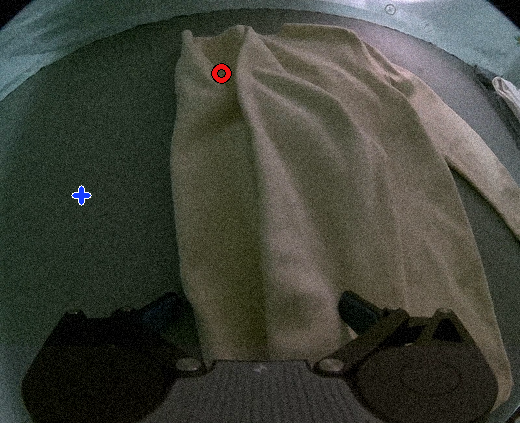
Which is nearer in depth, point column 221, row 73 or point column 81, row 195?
Should be point column 81, row 195.
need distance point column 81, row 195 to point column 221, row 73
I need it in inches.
~6.8 inches
